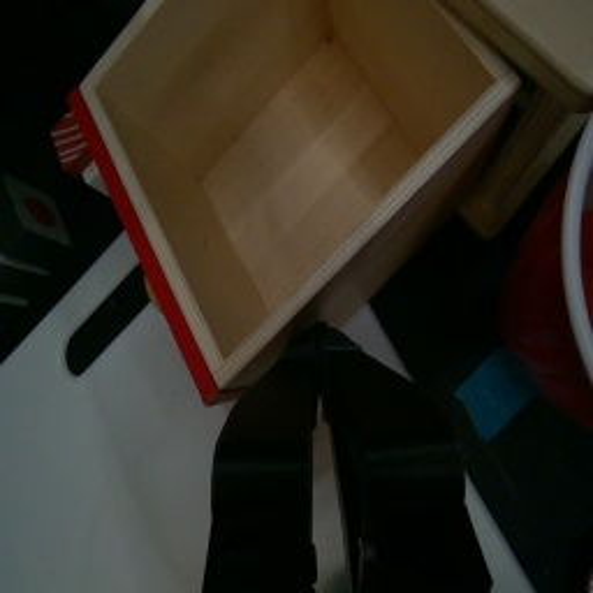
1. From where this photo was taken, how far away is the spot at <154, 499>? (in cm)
21.1
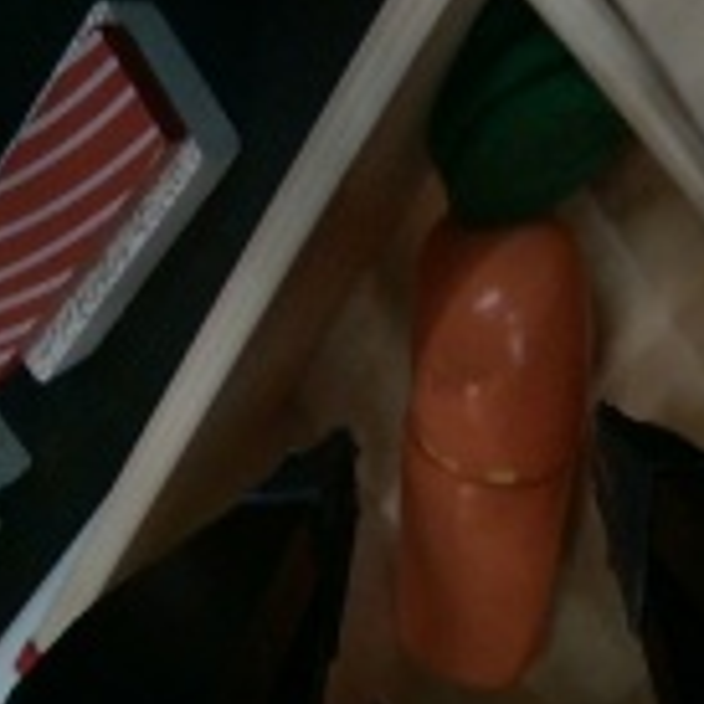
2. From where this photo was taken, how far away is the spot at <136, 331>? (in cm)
23.5
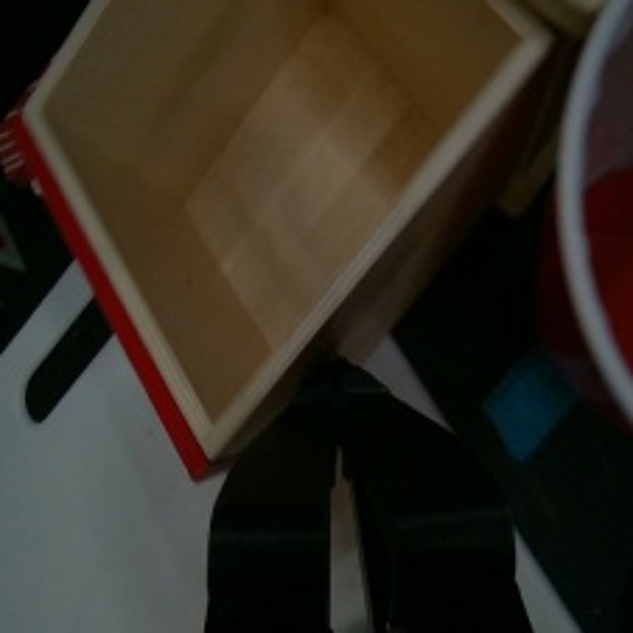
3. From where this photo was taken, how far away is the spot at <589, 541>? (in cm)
16.5
